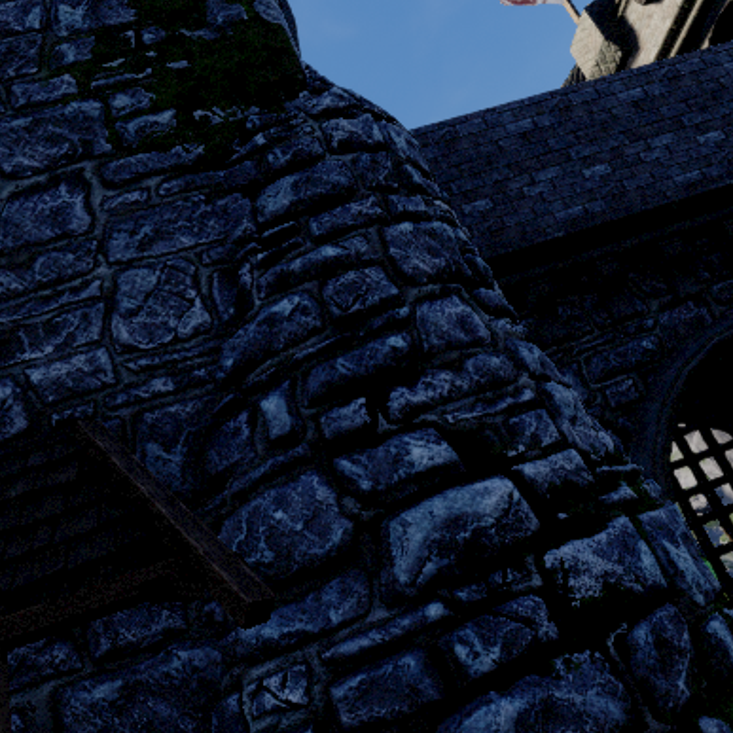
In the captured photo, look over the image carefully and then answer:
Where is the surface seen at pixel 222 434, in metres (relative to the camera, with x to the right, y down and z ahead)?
(-1.04, 0.49, 4.41)

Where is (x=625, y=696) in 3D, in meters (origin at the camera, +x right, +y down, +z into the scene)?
(1.32, 1.67, 3.08)

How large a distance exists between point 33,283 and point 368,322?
283 cm

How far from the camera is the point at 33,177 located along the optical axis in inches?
214

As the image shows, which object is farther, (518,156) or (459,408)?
(518,156)

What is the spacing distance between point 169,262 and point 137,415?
4.37 ft

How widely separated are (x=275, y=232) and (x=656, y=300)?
19.5 feet

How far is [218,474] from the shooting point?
4.26m

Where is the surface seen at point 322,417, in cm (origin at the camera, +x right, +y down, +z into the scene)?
(-29, 34, 406)

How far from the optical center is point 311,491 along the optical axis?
151 inches

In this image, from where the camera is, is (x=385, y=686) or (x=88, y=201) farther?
(x=88, y=201)

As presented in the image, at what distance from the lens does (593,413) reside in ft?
25.7

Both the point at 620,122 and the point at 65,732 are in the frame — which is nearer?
the point at 65,732

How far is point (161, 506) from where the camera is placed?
3408 millimetres

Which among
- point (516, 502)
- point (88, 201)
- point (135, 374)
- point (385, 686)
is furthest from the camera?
point (88, 201)

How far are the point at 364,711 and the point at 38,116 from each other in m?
5.74

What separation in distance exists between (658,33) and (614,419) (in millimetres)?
11412

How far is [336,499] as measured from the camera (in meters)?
3.80

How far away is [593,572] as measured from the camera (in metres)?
3.42

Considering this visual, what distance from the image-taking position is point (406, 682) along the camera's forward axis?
3187 mm

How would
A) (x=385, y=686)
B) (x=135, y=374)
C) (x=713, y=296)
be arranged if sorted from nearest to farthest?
(x=385, y=686) → (x=135, y=374) → (x=713, y=296)

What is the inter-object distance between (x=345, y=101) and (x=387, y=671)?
491 cm

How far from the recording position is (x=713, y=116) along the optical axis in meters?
9.06
